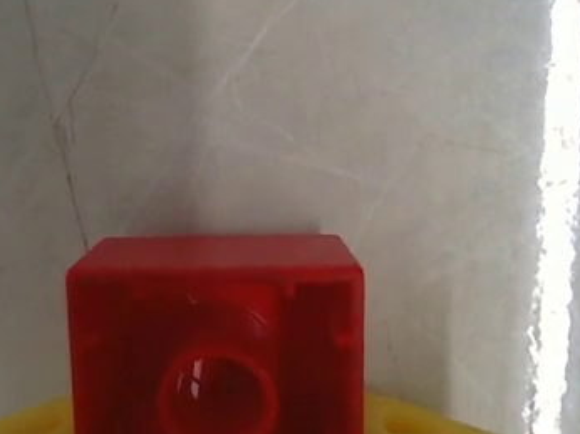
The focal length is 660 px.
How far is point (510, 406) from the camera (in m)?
0.090
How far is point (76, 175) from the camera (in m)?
0.092
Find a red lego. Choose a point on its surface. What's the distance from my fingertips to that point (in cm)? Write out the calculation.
Where the fingertips would meet: at (222, 430), depth ≈ 9.3 cm
Red lego: at (217, 347), depth ≈ 7.5 cm
Ahead = object depth − fingertip depth = 7.5 − 9.3 = -1.8 cm
Right of the fingertips ≈ -0.1 cm
Down from the fingertips ≈ -1.6 cm
Total distance = √(ahead² + right² + down²) = √((-1.8)² + (-0.1)² + (-1.6)²) = 2.4 cm
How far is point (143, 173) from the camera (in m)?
0.092
